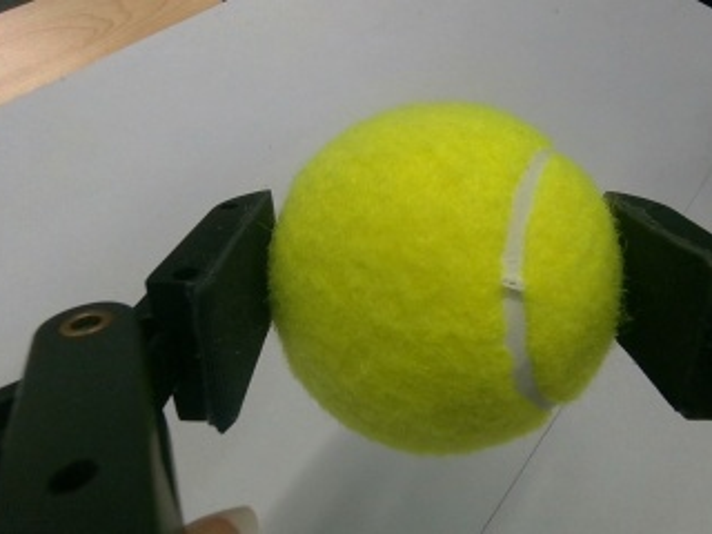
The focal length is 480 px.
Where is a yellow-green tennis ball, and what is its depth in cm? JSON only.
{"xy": [446, 254], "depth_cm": 7.7}
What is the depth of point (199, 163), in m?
0.236
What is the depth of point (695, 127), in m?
0.308
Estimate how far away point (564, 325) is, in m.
0.082
